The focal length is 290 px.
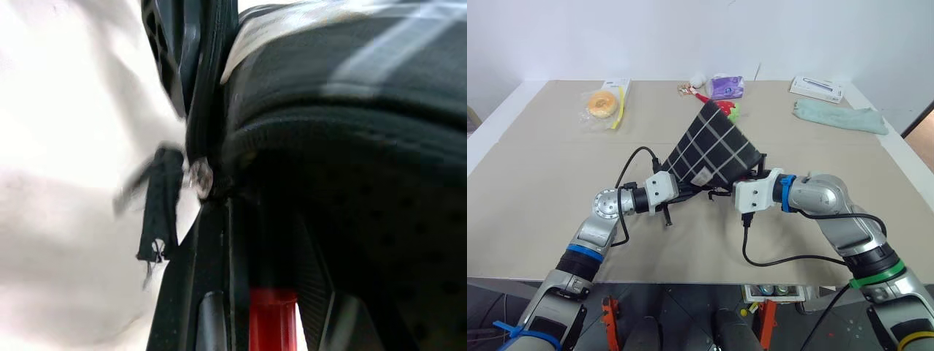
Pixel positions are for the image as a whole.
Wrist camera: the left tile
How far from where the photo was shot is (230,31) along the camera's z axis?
0.294 feet

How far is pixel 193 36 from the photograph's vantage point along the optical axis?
0.294 feet

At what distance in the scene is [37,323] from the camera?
4.34 inches

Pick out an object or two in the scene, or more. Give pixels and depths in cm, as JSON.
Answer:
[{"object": "red marker", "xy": [271, 325], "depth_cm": 7.5}]

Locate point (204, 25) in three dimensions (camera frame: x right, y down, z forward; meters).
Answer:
(-0.008, -0.047, 0.089)

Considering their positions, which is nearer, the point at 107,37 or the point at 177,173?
the point at 177,173

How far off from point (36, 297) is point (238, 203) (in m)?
0.093

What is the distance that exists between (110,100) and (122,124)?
0.046ft

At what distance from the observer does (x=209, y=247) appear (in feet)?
0.220

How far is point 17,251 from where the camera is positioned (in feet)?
0.359

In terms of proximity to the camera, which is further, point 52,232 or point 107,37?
point 107,37

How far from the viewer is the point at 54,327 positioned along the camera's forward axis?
0.115 meters

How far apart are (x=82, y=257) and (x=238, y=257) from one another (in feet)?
0.305

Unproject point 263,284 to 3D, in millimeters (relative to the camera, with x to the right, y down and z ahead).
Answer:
(9, 28, 75)

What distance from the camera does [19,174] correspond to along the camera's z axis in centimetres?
11.4

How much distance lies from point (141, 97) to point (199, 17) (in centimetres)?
9.6

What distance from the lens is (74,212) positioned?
127 mm

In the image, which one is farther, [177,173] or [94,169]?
[94,169]
